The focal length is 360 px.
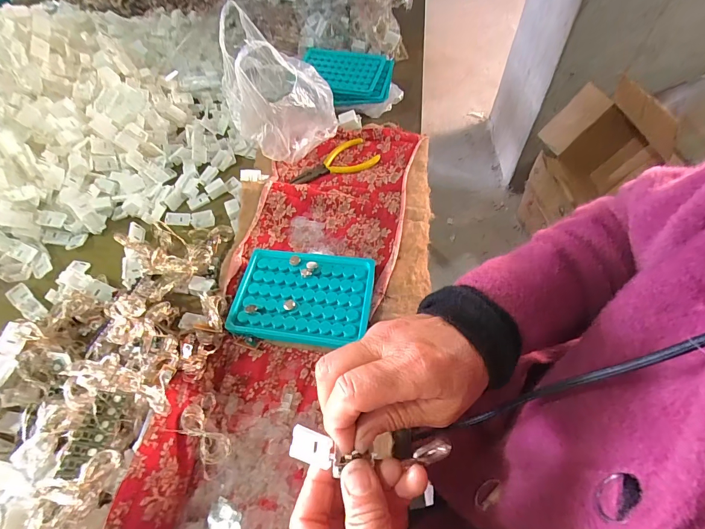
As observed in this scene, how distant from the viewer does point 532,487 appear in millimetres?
261

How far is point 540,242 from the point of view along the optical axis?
1.026ft

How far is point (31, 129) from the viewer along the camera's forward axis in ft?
1.464

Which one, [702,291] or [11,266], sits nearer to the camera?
[702,291]

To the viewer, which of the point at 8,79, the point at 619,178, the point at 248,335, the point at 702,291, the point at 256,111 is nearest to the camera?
the point at 702,291

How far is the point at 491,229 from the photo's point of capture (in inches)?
51.26

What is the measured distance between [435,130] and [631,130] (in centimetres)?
114.8

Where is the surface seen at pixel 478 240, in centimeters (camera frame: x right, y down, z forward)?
(44.7, -8.7, 128.6)

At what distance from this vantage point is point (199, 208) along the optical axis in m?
0.475

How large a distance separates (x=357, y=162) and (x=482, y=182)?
3.589ft

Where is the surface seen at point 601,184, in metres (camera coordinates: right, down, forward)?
(0.731, -0.235, 1.063)

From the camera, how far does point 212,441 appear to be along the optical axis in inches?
11.18

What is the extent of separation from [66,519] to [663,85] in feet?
4.752

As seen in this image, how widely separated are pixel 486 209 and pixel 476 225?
0.083m

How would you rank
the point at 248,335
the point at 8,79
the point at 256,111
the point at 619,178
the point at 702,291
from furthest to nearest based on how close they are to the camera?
the point at 619,178
the point at 8,79
the point at 256,111
the point at 248,335
the point at 702,291

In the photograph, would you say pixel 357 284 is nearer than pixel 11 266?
Yes

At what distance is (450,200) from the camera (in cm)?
140.1

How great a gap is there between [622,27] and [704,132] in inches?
12.49

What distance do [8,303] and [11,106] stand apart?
0.259 m

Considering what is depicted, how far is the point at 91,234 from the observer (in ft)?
1.488

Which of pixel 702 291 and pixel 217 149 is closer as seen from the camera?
pixel 702 291

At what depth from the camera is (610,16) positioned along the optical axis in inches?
33.79

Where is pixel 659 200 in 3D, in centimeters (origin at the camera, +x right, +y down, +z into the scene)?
(23.2, -4.8, 27.4)
